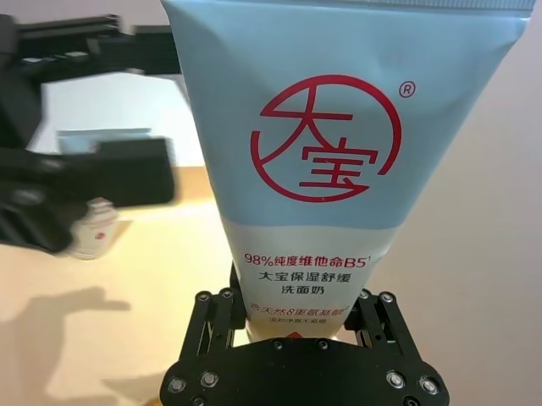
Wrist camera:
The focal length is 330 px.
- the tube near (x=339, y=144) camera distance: 9 centimetres
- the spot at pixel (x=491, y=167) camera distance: 28 centimetres
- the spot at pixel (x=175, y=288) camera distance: 41 centimetres
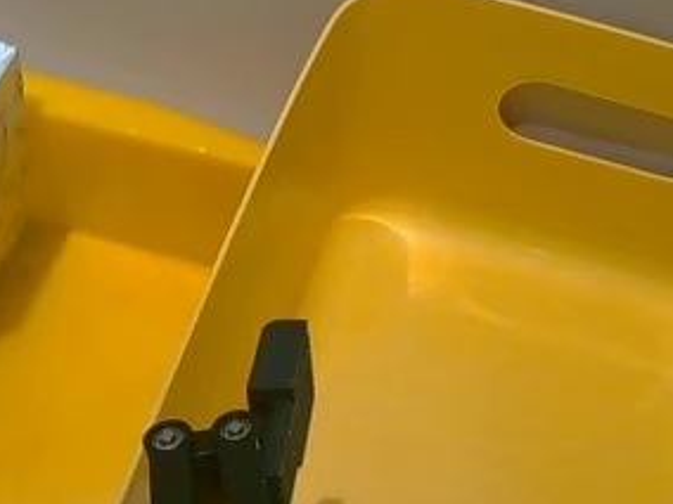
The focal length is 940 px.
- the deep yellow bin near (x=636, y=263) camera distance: 37 centimetres
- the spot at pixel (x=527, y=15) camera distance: 29 centimetres
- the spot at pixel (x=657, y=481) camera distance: 34 centimetres
